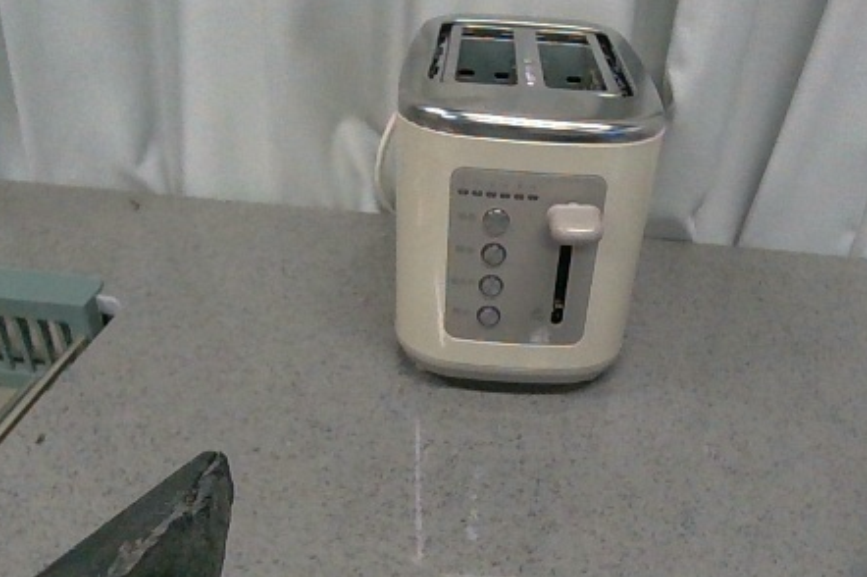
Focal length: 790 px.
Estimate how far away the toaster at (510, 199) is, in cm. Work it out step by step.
Physical span ≈ 14.3 cm
Edges: (395, 193), (646, 207)
Apparent span = sqrt((646 - 395)^2 + (207 - 193)^2) = 251 px
Depth = focal length * physical span / apparent span = 790 * 14.3 / 251 = 45.0 cm
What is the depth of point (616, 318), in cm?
48.6
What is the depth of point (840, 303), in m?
0.65
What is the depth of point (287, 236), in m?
0.69
